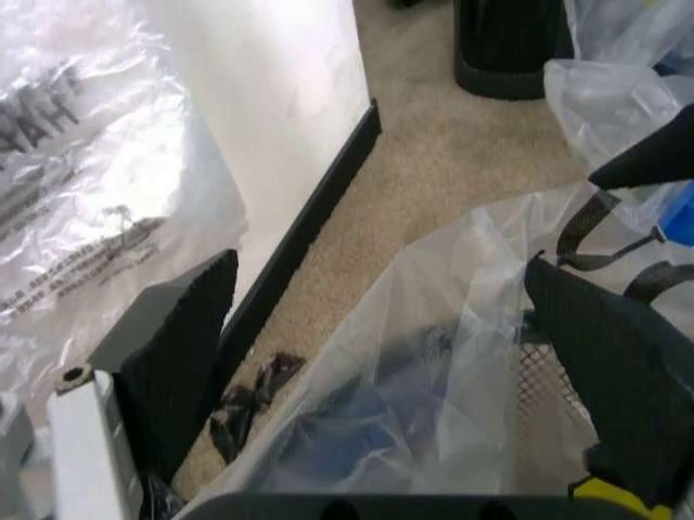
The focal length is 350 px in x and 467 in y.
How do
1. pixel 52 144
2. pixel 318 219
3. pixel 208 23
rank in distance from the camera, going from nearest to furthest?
1. pixel 52 144
2. pixel 208 23
3. pixel 318 219

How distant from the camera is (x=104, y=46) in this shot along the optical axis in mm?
192

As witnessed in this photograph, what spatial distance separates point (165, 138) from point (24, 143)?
7.3cm

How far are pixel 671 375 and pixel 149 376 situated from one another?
0.108 metres

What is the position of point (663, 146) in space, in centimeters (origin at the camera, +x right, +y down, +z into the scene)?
(13.0, -3.4, 14.4)

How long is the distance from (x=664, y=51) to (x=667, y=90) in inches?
2.56

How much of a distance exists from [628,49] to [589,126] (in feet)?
0.346

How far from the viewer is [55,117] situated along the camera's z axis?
19.7 cm

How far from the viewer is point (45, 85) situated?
19.1 cm

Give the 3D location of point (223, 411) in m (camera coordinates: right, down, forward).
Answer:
(-0.156, 0.146, 0.445)

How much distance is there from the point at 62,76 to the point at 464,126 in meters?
0.573

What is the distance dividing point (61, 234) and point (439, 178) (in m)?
0.490

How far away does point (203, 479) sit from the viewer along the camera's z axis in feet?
1.333

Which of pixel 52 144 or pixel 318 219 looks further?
pixel 318 219

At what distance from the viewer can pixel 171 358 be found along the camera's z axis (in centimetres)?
8.3

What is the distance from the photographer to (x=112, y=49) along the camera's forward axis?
194 millimetres

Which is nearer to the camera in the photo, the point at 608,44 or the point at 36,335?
the point at 36,335

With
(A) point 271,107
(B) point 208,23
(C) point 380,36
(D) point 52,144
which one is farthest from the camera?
(C) point 380,36

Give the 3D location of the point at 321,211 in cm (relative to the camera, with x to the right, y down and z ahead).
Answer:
(-4.0, -5.6, 56.7)

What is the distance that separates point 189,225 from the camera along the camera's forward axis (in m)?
0.242

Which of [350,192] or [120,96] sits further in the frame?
[350,192]

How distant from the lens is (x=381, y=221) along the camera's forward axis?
0.552 metres

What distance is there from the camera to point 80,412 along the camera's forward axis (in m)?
0.064
